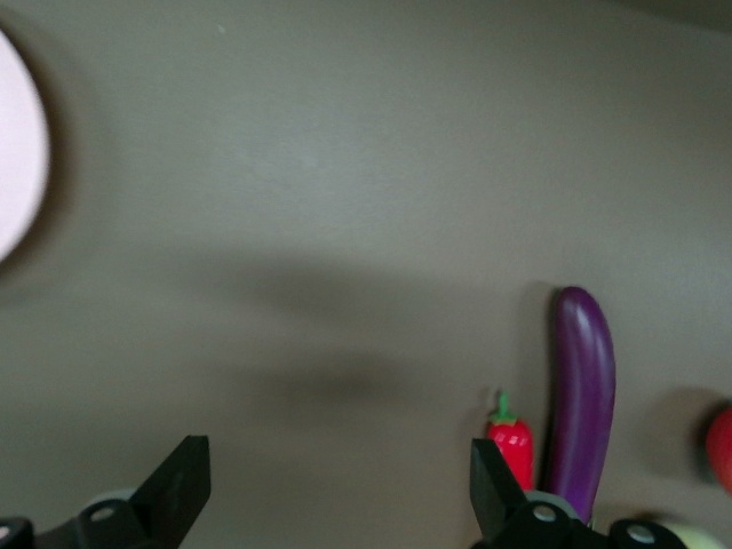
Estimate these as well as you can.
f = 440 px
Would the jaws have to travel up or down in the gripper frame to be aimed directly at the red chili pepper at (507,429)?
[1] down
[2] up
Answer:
[1] down
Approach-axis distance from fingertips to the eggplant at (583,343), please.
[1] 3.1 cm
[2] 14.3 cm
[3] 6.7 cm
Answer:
[2] 14.3 cm
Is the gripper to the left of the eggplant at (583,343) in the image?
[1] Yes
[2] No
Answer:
[1] Yes
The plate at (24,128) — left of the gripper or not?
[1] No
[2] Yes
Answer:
[2] Yes
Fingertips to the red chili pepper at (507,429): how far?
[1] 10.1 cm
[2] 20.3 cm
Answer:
[2] 20.3 cm
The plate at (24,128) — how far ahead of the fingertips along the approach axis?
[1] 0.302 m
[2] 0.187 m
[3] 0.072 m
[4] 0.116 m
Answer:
[4] 0.116 m
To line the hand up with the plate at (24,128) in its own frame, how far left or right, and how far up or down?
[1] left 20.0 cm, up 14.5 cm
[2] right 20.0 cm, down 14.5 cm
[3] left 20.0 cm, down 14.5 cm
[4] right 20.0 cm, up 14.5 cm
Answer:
[1] left 20.0 cm, up 14.5 cm
